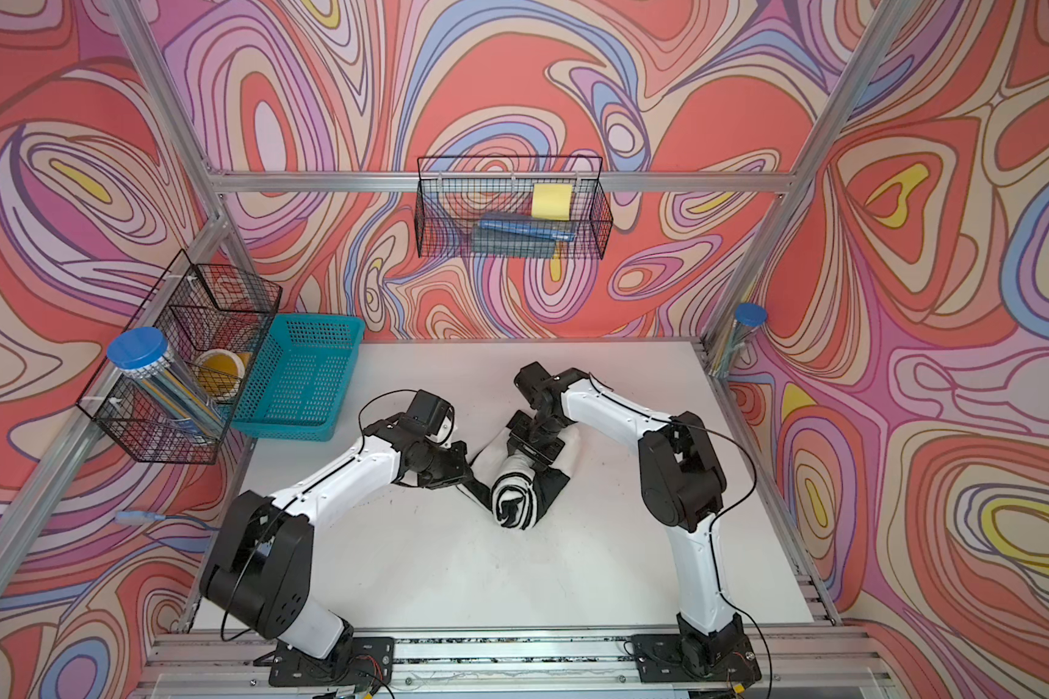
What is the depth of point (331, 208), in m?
0.977
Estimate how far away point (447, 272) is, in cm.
110.1
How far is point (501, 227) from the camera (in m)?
0.898
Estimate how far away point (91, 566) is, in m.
0.653
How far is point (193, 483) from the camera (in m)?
0.891
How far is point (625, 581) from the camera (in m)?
0.834
